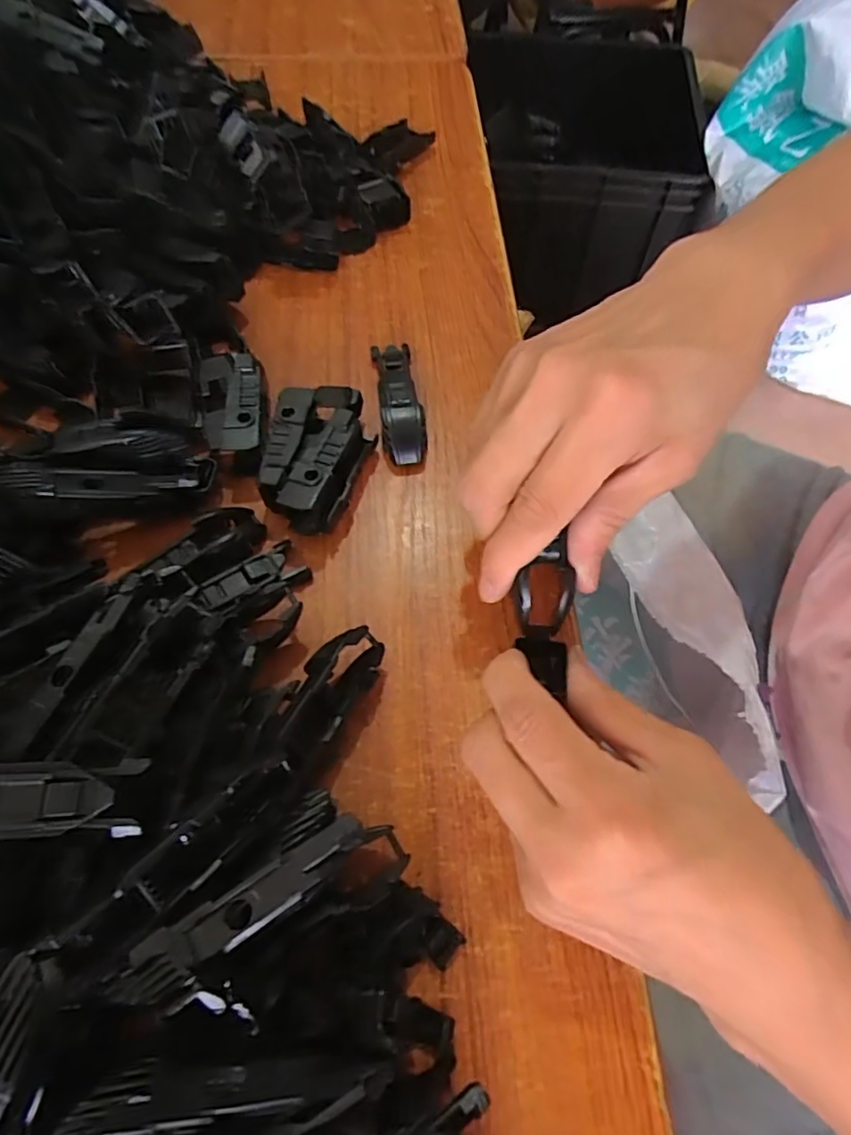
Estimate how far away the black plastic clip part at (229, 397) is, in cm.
26.0
